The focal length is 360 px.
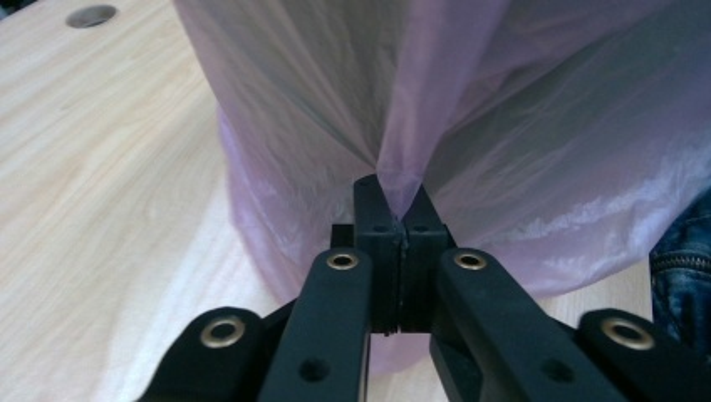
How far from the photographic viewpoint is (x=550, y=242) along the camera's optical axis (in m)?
0.16

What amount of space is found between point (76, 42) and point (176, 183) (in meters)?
0.23

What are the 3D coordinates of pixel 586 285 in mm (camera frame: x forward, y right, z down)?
(186, 120, 44)

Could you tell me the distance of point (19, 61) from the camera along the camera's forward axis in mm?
329

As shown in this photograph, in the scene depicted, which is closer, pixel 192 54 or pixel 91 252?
pixel 91 252

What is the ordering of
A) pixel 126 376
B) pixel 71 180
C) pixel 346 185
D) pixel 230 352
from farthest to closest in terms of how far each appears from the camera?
pixel 71 180
pixel 126 376
pixel 346 185
pixel 230 352

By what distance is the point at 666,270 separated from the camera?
224 mm

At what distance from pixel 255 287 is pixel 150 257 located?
0.217 ft

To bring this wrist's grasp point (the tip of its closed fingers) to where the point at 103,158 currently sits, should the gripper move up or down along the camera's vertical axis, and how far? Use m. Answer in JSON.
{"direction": "up", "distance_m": 0.036}

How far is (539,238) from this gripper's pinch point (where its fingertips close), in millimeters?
86

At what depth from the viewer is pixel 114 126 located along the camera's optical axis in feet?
0.89

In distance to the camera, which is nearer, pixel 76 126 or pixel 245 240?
pixel 245 240

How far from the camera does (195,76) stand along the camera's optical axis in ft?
1.01

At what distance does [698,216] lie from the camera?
0.837 ft

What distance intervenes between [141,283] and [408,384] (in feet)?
0.49

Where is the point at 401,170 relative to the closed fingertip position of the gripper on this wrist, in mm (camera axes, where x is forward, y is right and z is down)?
(2, 4, -16)

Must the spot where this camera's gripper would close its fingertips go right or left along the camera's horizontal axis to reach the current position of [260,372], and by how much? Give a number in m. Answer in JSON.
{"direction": "left", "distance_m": 0.026}

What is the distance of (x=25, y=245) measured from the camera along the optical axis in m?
0.21

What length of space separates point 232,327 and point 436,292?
4.4cm

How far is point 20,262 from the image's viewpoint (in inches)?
8.08

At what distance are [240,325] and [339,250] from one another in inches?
1.05

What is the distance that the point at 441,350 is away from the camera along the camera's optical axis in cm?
7.6

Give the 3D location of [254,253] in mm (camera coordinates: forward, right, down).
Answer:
(202, -56, 30)

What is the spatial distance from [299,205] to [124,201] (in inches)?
5.50

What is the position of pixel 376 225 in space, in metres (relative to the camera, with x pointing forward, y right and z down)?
(0.086, 0.005, 0.006)

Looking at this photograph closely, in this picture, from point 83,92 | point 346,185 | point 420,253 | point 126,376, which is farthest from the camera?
point 83,92

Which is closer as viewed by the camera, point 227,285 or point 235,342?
point 235,342
